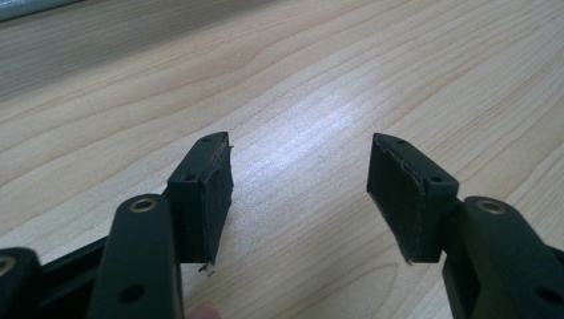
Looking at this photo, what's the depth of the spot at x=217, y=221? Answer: 8.8cm
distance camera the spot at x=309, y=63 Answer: 16.3cm
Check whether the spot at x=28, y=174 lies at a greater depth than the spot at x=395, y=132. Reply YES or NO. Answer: NO
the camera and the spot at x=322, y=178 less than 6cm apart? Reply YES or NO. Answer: NO
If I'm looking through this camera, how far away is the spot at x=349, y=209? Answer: 13.3cm
